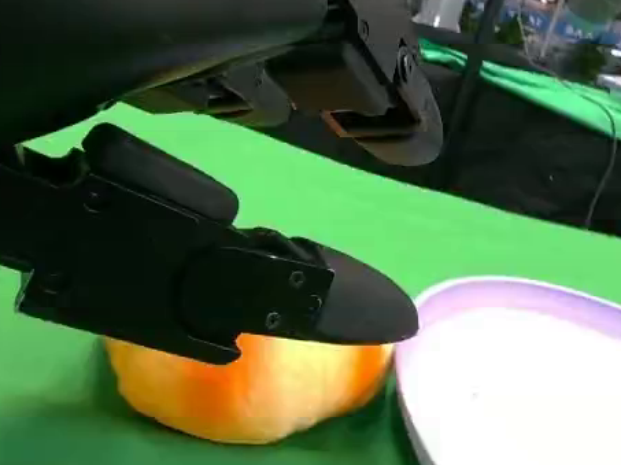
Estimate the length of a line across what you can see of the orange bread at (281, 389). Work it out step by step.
True span ≈ 8.4 cm
Edge pixels: (118, 389), (380, 389)
Span in pixels = 380 - 118 = 262 px
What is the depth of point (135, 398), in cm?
15.7
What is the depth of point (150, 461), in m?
0.150
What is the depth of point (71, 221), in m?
0.084
